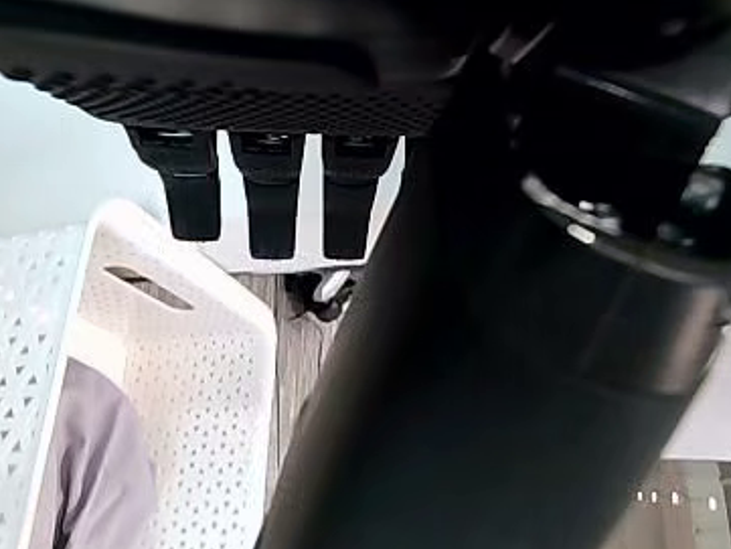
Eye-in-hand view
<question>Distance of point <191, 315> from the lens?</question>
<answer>It's roughly 52.1 cm from the lens.</answer>
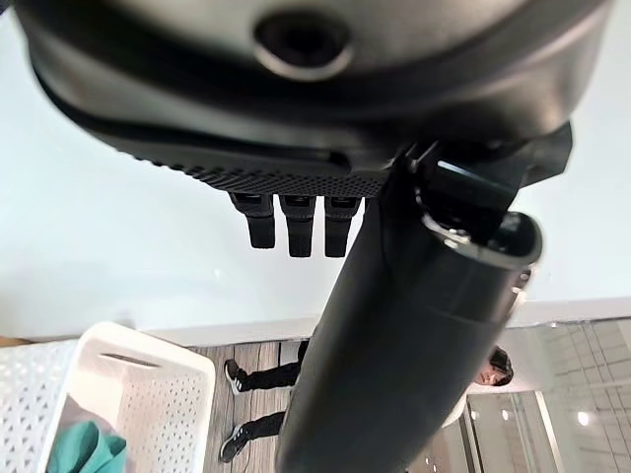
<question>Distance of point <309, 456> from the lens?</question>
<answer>It's roughly 8.8 cm from the lens.</answer>
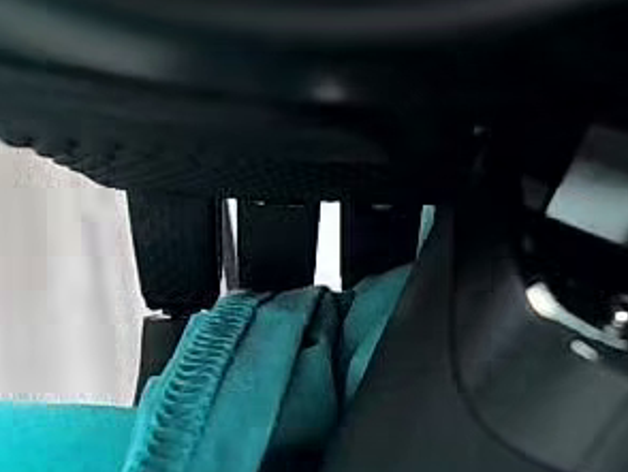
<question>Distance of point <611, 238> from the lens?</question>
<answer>It's roughly 6.1 cm from the lens.</answer>
